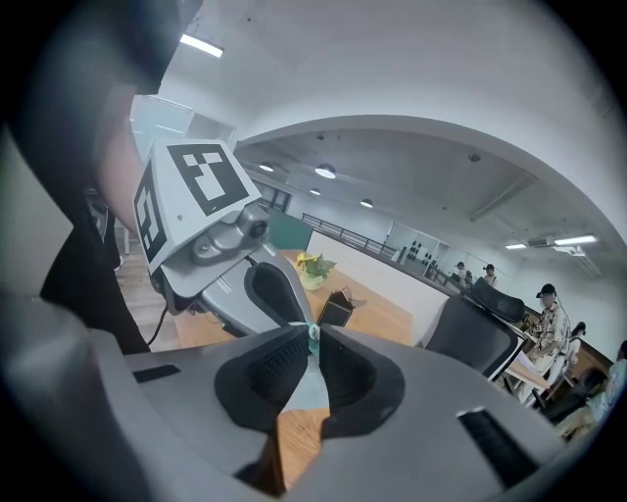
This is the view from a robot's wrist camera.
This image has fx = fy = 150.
### Is pixel (217, 303) farther from the camera than pixel (367, 264), or is it the other way around?
Pixel (367, 264)

### Is pixel (357, 140) in front of pixel (277, 132), as seen from the camera?
No

### What's the camera's distance to pixel (218, 309), in meters?
0.10 m

### depth from camera for pixel (326, 250)
Report lengths in meters.
1.21 m

### How far does pixel (276, 224) lie from the point of view of this shot, in meters?
1.58 m

